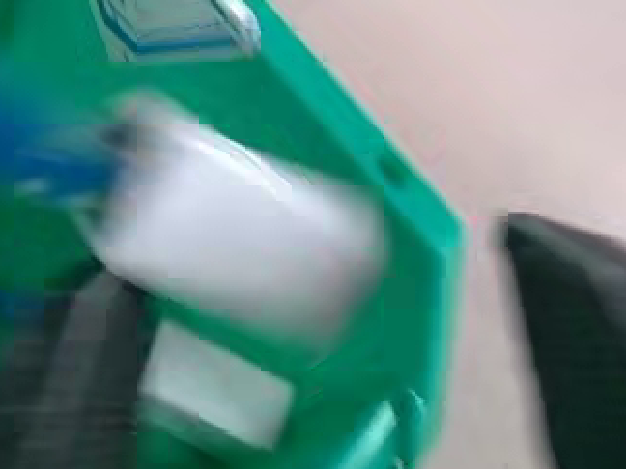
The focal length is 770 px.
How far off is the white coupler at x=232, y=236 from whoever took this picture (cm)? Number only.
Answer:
9.1
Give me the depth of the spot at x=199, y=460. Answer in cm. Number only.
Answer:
17.9
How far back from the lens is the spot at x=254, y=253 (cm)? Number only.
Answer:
9.3
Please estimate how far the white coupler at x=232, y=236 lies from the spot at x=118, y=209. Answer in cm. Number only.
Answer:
1.4
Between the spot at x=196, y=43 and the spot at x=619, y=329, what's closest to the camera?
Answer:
spot at x=619, y=329
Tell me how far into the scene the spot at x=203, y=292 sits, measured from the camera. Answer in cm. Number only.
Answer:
9.1
